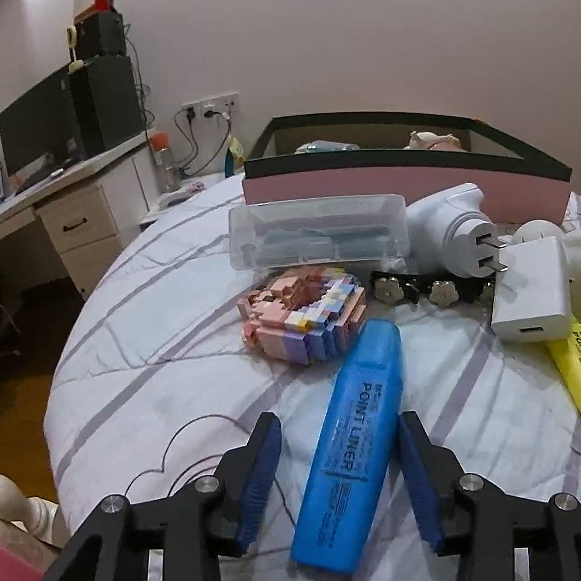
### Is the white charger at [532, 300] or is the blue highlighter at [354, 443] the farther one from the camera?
white charger

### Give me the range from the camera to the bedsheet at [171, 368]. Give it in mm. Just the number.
145

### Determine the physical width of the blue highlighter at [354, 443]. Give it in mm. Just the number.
24

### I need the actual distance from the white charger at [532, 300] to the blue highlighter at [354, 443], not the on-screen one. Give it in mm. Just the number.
106

